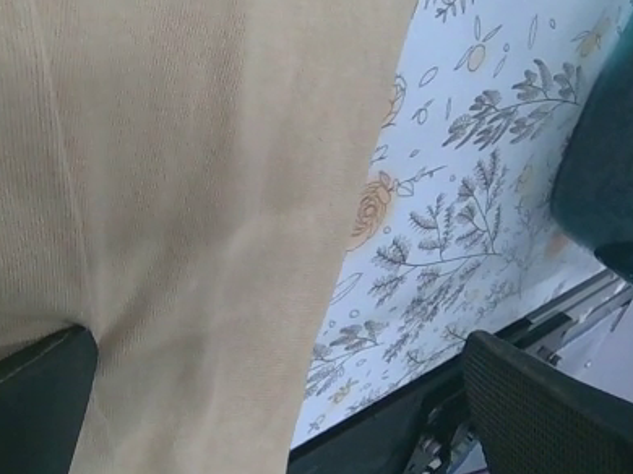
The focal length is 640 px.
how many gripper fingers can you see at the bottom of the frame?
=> Two gripper fingers are visible, one at the left and one at the right.
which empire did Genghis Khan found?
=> The Mongol Empire
does the tan cloth seen at (146, 163) sit further than 8 inches away from the lens
=> no
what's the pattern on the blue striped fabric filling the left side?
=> The fabric on the left isn't blue, it's a plain tan with fine ribbing.
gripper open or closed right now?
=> Open
